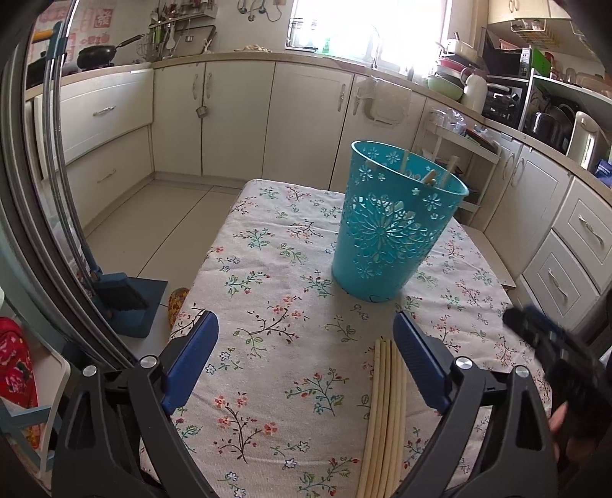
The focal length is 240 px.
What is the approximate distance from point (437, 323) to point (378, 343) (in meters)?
0.097

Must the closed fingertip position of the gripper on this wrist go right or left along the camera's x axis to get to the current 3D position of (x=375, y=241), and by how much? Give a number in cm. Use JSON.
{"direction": "right", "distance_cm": 6.7}

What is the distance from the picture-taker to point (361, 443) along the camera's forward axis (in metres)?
0.140

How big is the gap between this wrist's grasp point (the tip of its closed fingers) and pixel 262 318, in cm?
11.2

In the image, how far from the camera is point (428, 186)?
162 mm

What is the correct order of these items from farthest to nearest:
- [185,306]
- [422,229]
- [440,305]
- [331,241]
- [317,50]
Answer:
[317,50], [331,241], [440,305], [185,306], [422,229]

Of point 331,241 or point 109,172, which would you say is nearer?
point 331,241

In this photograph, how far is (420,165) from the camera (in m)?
0.259

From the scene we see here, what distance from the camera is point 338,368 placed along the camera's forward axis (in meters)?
0.196

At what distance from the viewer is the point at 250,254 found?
0.967 ft

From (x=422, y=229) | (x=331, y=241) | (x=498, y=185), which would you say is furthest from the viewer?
(x=498, y=185)

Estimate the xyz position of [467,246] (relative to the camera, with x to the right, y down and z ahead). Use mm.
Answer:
(343, -6, 409)

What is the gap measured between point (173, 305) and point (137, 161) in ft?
3.285

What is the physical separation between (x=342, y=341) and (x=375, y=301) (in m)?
0.071

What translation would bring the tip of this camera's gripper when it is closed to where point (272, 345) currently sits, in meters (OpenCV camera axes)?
(-0.030, 0.055, 0.075)

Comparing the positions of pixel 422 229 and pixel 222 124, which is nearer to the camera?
pixel 422 229

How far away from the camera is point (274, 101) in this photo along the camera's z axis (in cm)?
96.3

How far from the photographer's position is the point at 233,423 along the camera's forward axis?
140 mm

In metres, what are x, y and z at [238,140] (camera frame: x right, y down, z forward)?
(-0.346, -0.565, 1.102)

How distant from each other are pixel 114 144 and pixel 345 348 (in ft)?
4.251

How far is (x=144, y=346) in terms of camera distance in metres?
0.532

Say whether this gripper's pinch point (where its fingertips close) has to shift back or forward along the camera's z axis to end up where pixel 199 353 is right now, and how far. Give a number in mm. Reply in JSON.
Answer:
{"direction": "back", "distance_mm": 43}

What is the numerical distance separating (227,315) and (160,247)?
83.0 centimetres

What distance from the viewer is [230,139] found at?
3.598 feet

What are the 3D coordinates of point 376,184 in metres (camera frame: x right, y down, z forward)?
(0.060, -0.054, 0.187)

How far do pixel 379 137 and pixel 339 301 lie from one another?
3.360 ft

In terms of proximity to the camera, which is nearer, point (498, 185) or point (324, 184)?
point (498, 185)
